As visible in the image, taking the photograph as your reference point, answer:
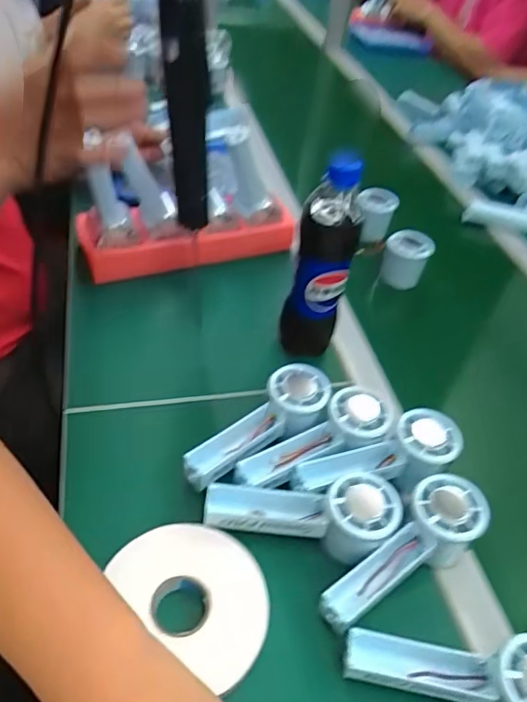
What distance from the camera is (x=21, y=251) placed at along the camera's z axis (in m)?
0.684

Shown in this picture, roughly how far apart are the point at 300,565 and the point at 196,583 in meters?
0.090

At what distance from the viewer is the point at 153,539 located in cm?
42.0

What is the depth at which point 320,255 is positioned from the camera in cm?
55.5

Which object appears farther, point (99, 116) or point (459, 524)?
point (99, 116)

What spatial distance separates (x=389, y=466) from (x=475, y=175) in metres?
0.741

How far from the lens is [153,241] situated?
0.673 metres

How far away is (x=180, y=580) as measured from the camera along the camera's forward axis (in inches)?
15.91

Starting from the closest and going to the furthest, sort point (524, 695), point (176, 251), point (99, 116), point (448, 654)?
point (524, 695) < point (448, 654) < point (99, 116) < point (176, 251)

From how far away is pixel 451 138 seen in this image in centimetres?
110.7

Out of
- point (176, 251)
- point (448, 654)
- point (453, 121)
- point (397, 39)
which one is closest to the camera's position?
point (448, 654)

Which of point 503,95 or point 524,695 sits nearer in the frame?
point 524,695

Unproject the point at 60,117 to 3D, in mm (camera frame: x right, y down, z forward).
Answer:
(-174, -201, 461)

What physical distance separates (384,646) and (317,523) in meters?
0.096

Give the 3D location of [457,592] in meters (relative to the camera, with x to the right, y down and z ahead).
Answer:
(0.161, 0.200, 0.446)

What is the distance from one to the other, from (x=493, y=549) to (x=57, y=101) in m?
1.328

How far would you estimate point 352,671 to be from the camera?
14.45 inches

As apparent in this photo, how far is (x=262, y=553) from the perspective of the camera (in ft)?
1.478

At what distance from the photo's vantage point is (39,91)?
1.643 ft

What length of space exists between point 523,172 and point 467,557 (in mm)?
767

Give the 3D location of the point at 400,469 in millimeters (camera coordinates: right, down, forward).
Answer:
(122, 105, 477)

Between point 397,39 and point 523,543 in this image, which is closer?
point 523,543

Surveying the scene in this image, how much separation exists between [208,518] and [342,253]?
0.298 metres
